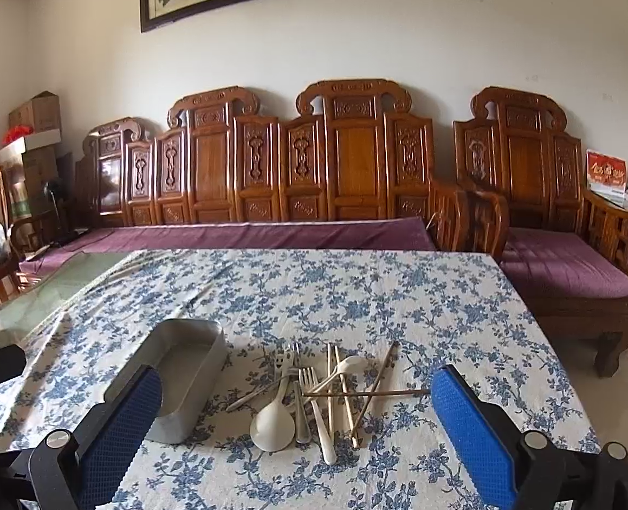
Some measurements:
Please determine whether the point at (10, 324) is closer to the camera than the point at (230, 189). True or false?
True
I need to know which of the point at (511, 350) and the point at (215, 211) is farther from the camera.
point at (215, 211)
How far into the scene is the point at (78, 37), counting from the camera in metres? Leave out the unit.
1.46
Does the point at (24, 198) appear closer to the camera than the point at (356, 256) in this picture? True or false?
False
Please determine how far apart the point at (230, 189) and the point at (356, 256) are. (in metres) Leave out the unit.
0.95
